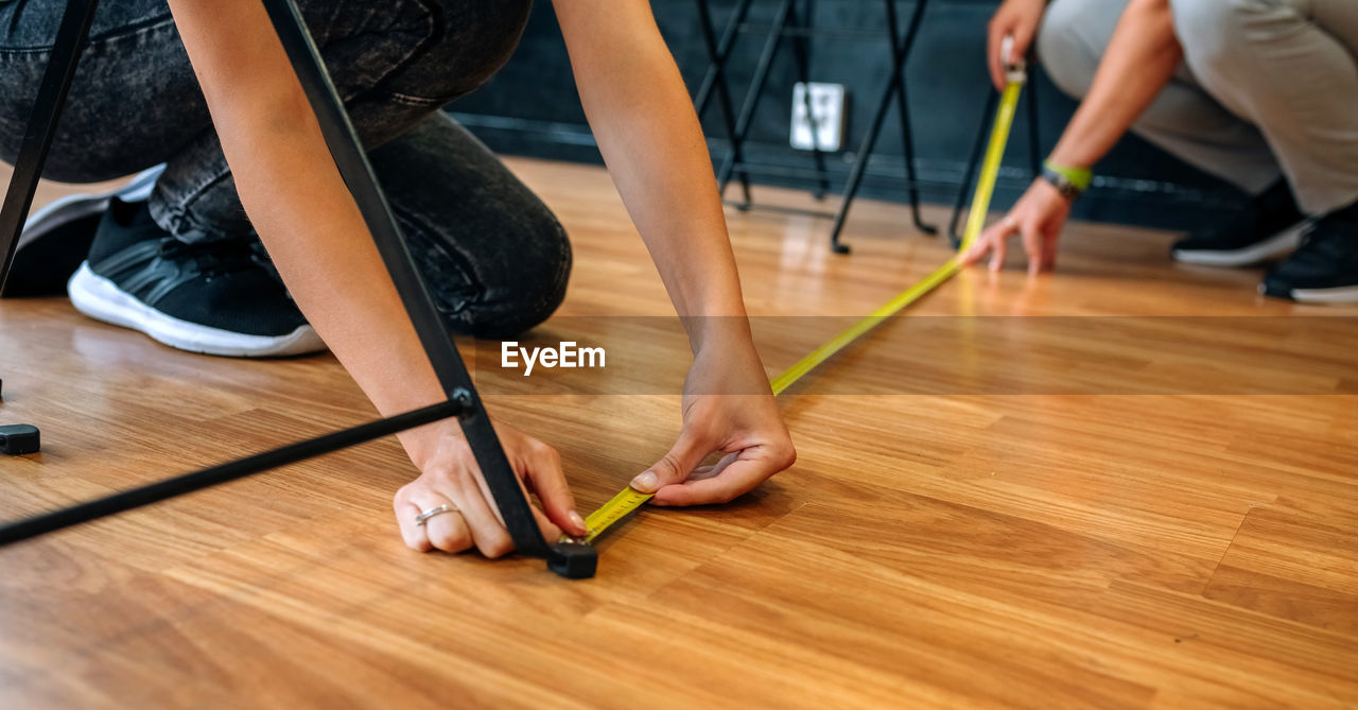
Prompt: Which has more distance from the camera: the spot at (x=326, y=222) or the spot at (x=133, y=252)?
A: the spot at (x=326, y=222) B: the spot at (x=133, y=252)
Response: B

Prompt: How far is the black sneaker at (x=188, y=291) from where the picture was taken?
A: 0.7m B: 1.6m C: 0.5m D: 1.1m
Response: B

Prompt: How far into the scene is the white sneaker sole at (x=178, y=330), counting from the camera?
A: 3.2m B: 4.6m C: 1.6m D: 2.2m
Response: C

